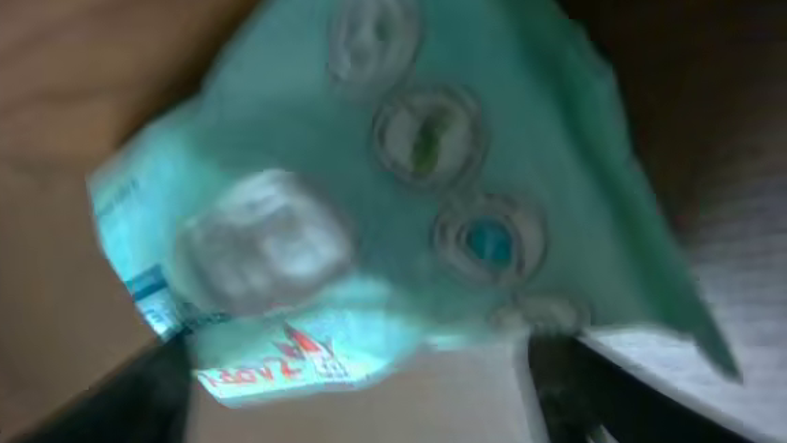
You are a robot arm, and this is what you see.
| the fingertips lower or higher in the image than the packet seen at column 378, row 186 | lower |
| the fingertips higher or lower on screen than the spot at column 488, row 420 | higher |
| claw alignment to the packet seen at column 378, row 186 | right: 0.6 centimetres / up: 4.1 centimetres |
